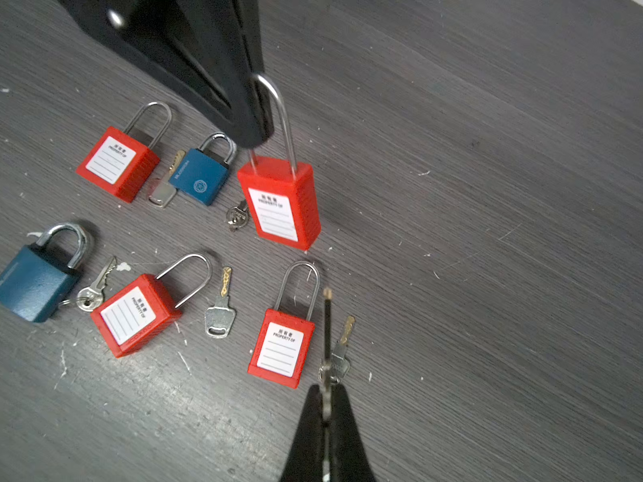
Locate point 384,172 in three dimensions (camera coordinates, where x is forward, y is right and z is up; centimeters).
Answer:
(25.3, 5.9, 6.0)

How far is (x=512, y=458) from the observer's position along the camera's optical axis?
0.21 meters

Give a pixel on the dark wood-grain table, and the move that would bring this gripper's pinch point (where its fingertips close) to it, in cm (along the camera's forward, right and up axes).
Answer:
[543, 250], offset (15.1, 20.4, 4.3)

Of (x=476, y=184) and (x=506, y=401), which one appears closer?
(x=506, y=401)

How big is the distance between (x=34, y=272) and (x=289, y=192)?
216 mm

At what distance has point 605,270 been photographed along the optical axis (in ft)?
0.80

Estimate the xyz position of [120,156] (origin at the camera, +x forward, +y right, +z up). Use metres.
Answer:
(0.224, -0.163, 0.064)

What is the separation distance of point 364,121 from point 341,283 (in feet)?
0.48

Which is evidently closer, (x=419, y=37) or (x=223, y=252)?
(x=223, y=252)

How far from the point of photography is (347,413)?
0.08 m

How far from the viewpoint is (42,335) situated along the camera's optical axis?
0.21 m

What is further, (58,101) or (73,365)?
(58,101)

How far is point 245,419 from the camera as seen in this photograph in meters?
0.21

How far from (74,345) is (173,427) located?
99 millimetres

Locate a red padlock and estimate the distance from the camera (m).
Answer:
[279,204], 0.147 m

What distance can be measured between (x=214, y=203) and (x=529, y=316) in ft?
0.96

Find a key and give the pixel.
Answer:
(328,325)

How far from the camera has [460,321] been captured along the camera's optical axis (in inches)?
9.04

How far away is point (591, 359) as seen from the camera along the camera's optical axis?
9.01 inches

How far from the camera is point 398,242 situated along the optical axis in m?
0.24
